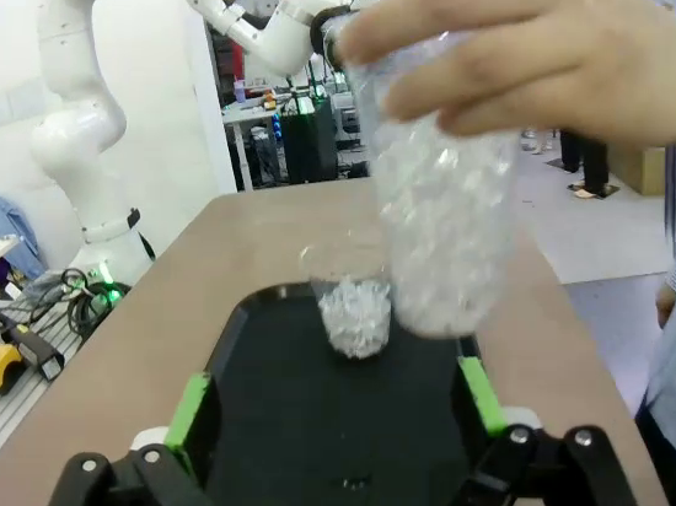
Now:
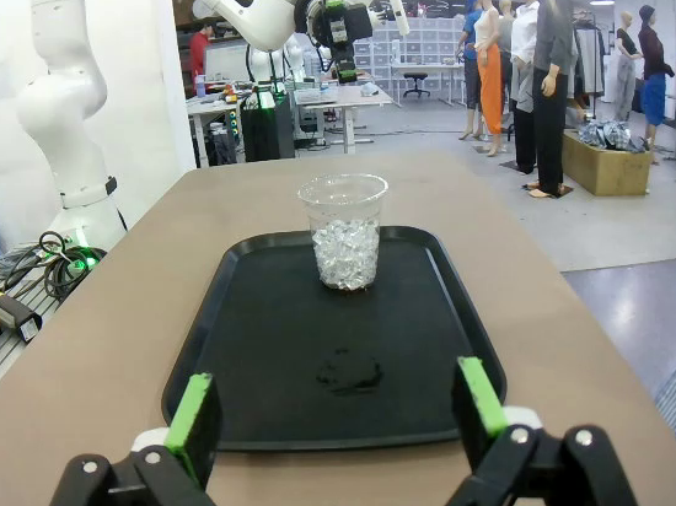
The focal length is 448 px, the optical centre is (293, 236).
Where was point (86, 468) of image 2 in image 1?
on the gripper
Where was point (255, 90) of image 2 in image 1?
[293, 95]
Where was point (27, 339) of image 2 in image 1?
[50, 378]
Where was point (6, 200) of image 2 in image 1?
[44, 215]
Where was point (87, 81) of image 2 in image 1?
[102, 114]
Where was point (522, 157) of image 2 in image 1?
[567, 157]
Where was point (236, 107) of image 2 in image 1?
[275, 114]
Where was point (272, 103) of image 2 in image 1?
[311, 108]
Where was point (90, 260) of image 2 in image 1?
[114, 295]
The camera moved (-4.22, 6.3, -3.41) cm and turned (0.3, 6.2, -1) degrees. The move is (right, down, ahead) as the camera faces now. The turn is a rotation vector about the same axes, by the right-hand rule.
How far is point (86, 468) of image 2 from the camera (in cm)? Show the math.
Same point in image 1: it moves with the camera, so can't triangulate
Depth by eye ≈ 8.4 cm
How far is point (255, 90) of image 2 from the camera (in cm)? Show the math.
Same point in image 1: (293, 95)
Lens distortion: small
With the camera's turn undone = (293, 95) rotated by (-0.3, -6.2, 1) degrees = (247, 96)
Disparity in x = 247 − 255 = -8 px, too small to triangulate
Depth by eye ≈ 319.3 cm
